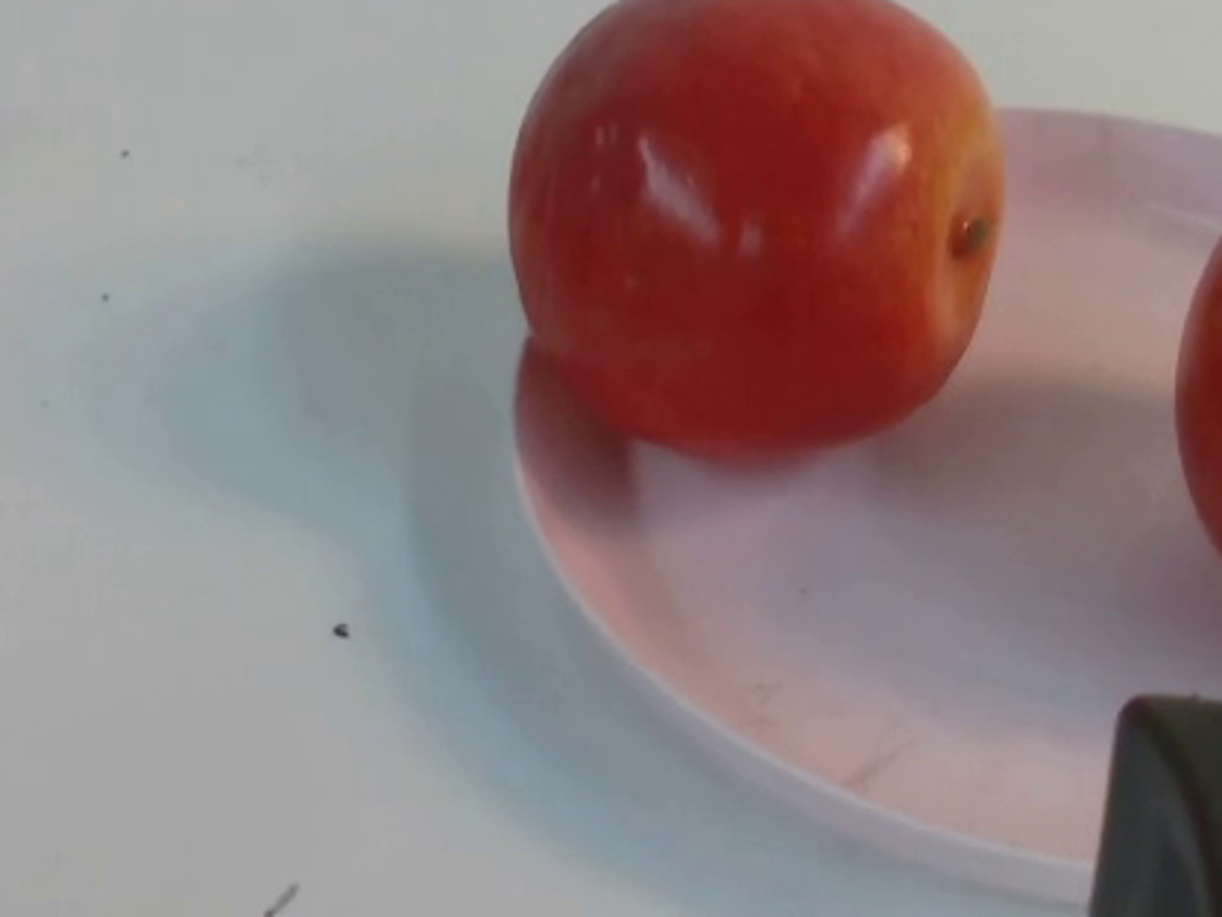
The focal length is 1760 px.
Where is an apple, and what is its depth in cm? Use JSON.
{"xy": [754, 159], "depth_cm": 24.9}
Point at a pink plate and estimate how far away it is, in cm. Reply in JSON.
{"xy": [906, 622], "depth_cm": 27.7}
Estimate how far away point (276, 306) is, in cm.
34.2
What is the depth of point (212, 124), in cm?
39.1
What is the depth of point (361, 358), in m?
0.33
